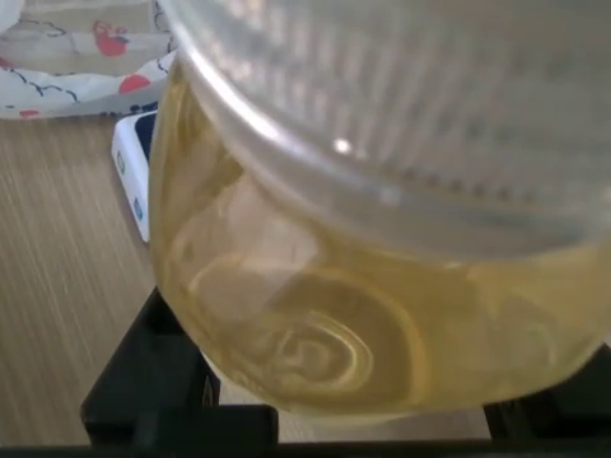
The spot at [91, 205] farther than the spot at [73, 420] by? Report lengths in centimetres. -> Approximately 5.5 cm.
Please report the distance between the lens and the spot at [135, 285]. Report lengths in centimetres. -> Around 33.8 cm.
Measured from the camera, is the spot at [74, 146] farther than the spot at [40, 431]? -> Yes.
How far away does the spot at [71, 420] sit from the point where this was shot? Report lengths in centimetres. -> The depth is 29.1 cm.
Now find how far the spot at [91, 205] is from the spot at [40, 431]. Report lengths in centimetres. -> ~17.2 cm
